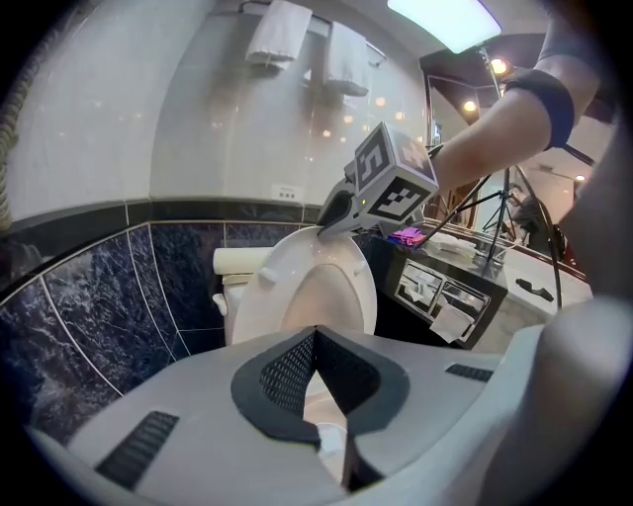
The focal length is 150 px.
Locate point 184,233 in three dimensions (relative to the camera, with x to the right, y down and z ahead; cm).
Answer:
(-36.4, -4.8, 34.6)

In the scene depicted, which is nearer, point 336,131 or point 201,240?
point 201,240

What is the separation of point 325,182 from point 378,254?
1.250 feet

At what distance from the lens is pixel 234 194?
37.6cm

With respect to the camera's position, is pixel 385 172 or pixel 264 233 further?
pixel 264 233

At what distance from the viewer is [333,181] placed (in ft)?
1.600

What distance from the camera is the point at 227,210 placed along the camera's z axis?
1.247 ft

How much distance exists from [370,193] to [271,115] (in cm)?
42.5

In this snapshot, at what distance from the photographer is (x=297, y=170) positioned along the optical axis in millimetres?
425

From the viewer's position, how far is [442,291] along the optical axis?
0.383 m

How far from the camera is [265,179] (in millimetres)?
397

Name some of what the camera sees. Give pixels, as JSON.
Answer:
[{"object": "seat", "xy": [307, 288]}]

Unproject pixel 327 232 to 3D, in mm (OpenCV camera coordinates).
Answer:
(26, -32, 261)

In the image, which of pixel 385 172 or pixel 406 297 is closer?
pixel 385 172

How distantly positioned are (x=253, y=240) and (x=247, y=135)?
1.001 ft

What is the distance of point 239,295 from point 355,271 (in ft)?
0.883

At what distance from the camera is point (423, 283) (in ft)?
1.454

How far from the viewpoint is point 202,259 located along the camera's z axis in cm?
39.0
